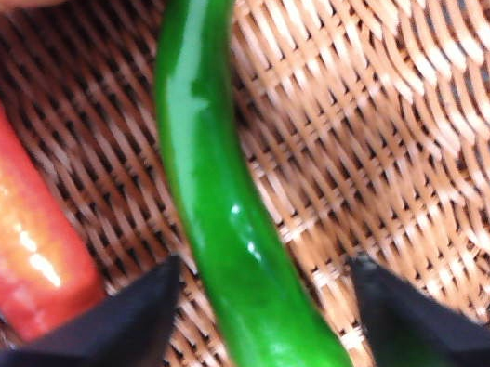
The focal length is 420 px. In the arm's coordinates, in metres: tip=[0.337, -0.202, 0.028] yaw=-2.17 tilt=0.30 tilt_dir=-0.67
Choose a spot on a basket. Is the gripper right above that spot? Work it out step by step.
Basket: pixel (409, 126)
Spot straight below the gripper: (267, 267)
Offset right in the picture: about 0.045 m
Offset up in the picture: about 0.044 m
Picture right, in the arm's axes = (cos(yaw), sin(yaw)) = (cos(-2.17), sin(-2.17)) = (-0.564, -0.826)
Picture up, in the arm's axes = (-sin(yaw), cos(yaw)) = (0.826, -0.564)
Move = offset right * picture right + offset up * picture up = 0.045 * (-0.564, -0.826) + 0.044 * (0.826, -0.564) = (0.011, -0.062) m
Target = tip + move = (0.337, -0.202) + (0.011, -0.062) = (0.348, -0.264) m
Distance to move = sqrt(0.011^2 + (-0.062)^2) = 0.063 m
Lined up (within 0.02 m)? 0.063 >= 0.02, so no
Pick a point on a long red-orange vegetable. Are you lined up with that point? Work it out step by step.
Long red-orange vegetable: pixel (9, 217)
Spot straight below the gripper: (267, 267)
Offset right in the picture: about -0.064 m
Offset up in the picture: about 0.021 m
Picture right, in the arm's axes = (cos(yaw), sin(yaw)) = (cos(-2.17), sin(-2.17)) = (-0.564, -0.826)
Picture up, in the arm's axes = (-sin(yaw), cos(yaw)) = (0.826, -0.564)
Move = offset right * picture right + offset up * picture up = -0.064 * (-0.564, -0.826) + 0.021 * (0.826, -0.564) = (0.053, 0.041) m
Target = tip + move = (0.337, -0.202) + (0.053, 0.041) = (0.390, -0.161) m
Distance to move = sqrt(0.053^2 + 0.041^2) = 0.067 m
Lined up (within 0.02 m)? 0.067 >= 0.02, so no
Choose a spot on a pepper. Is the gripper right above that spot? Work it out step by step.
Pepper: pixel (218, 190)
Spot straight below the gripper: (267, 267)
Offset right in the picture: about -0.013 m
Offset up in the picture: about 0.026 m
Picture right, in the arm's axes = (cos(yaw), sin(yaw)) = (cos(-2.17), sin(-2.17)) = (-0.564, -0.826)
Picture up, in the arm's axes = (-sin(yaw), cos(yaw)) = (0.826, -0.564)
Move = offset right * picture right + offset up * picture up = -0.013 * (-0.564, -0.826) + 0.026 * (0.826, -0.564) = (0.029, -0.004) m
Target = tip + move = (0.337, -0.202) + (0.029, -0.004) = (0.366, -0.206) m
Distance to move = sqrt(0.029^2 + (-0.004)^2) = 0.029 m
Lined up (within 0.02 m)? 0.029 >= 0.02, so no
